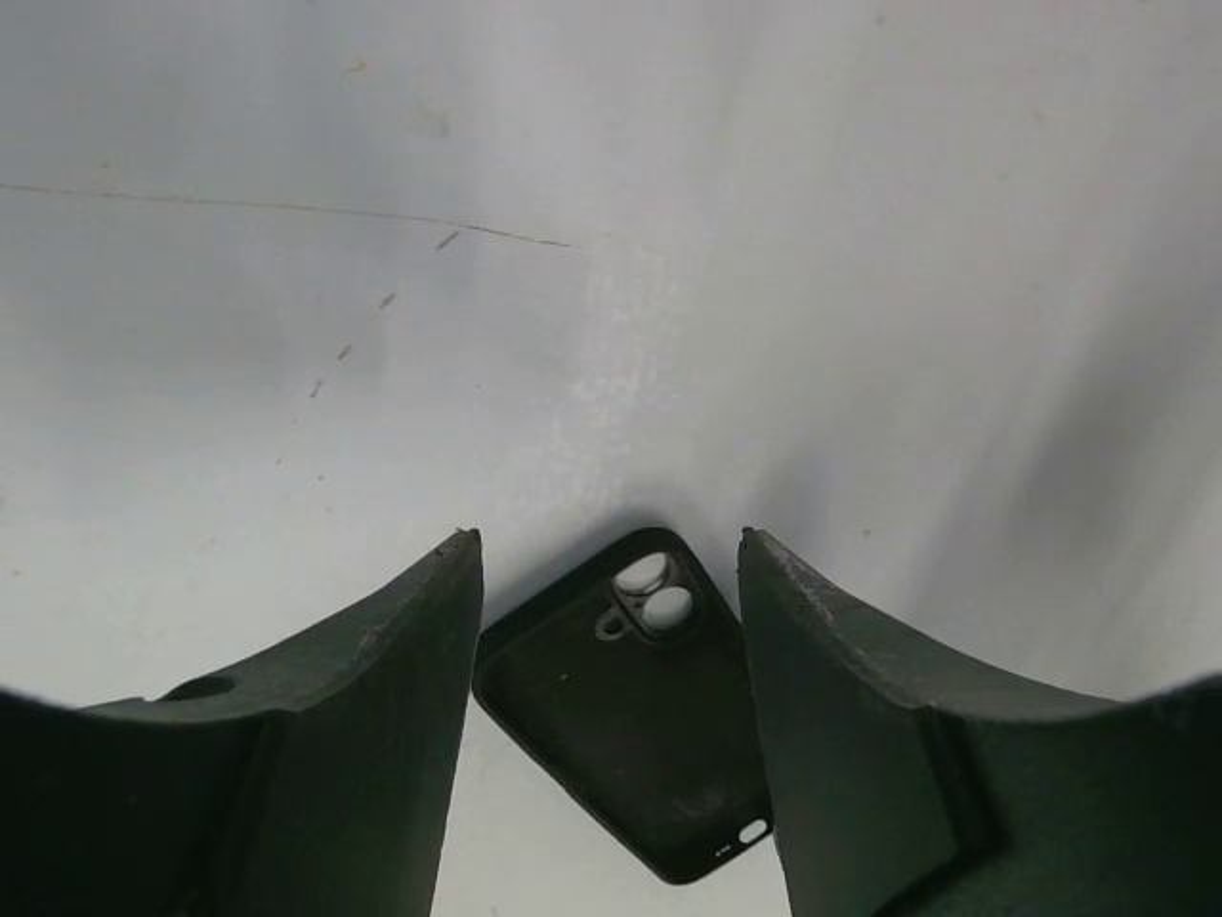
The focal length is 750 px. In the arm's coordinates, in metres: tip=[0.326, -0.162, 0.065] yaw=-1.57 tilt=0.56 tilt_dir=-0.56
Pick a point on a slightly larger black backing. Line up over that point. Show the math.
Slightly larger black backing: at (638, 717)
Spot straight below the gripper: (544, 451)
Gap right in the picture: about 0.027 m
Gap up in the picture: about -0.100 m
Picture right, in the arm's axes = (cos(yaw), sin(yaw)) = (cos(-1.57), sin(-1.57)) = (0.001, -1.000)
Picture up, in the arm's axes = (-sin(yaw), cos(yaw)) = (1.000, 0.001)
Move = gap right * picture right + gap up * picture up = 0.027 * (0.001, -1.000) + (-0.100) * (1.000, 0.001) = (-0.100, -0.027) m
New position = tip + move = (0.326, -0.162) + (-0.100, -0.027) = (0.226, -0.189) m
Length of the move = sqrt((-0.100)^2 + (-0.027)^2) = 0.104 m
Lined up to begin with (within 0.02 m)? 0.104 >= 0.02, so no
